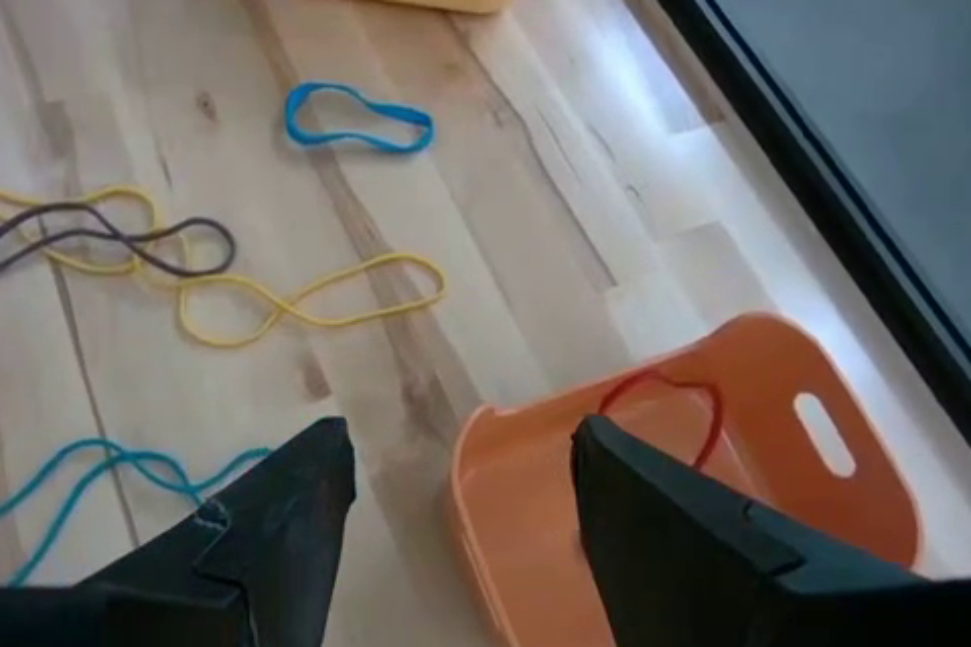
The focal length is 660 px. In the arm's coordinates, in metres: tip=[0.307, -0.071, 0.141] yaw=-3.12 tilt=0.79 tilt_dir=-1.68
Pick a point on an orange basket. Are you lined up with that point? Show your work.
Orange basket: at (730, 384)
Where the gripper would land if it went straight down: (384, 552)
Offset right in the image ≈ 0.142 m
Offset up in the image ≈ 0.067 m
Image right, in the arm's axes = (cos(yaw), sin(yaw)) = (cos(-3.12), sin(-3.12)) = (-1.000, -0.022)
Image up, in the arm's axes = (-sin(yaw), cos(yaw)) = (0.022, -1.000)
Move = offset right × image right + offset up × image up = 0.142 × (-1.000, -0.022) + 0.067 × (0.022, -1.000) = (-0.141, -0.070) m
New position = tip + move = (0.307, -0.071) + (-0.141, -0.070) = (0.166, -0.141) m
Distance to move = √((-0.141)² + (-0.070)²) = 0.157 m
Lined up (within 0.02 m)? 0.157 ≥ 0.02, so no
